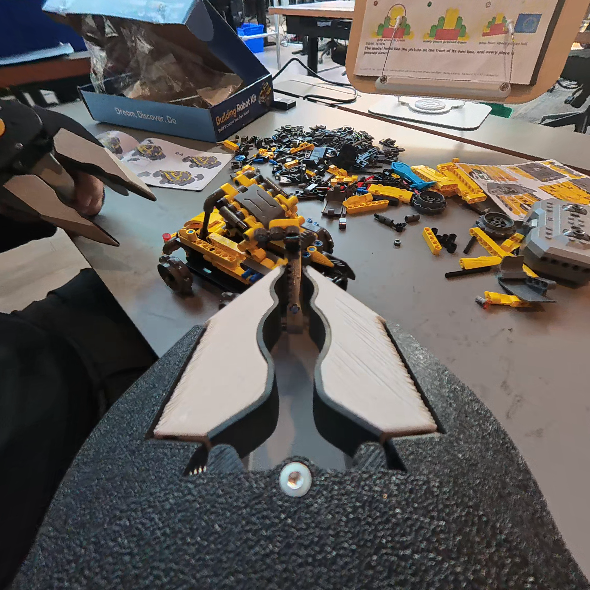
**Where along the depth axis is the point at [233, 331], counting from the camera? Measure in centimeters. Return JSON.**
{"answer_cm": 9.3}

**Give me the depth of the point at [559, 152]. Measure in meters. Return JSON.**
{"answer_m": 0.456}

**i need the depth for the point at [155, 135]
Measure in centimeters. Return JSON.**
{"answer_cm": 56.2}

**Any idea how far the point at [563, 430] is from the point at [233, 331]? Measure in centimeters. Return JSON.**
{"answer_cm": 22.8}

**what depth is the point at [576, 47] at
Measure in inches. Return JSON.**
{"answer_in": 48.4}

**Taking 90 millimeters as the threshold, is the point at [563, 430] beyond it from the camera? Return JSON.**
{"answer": true}

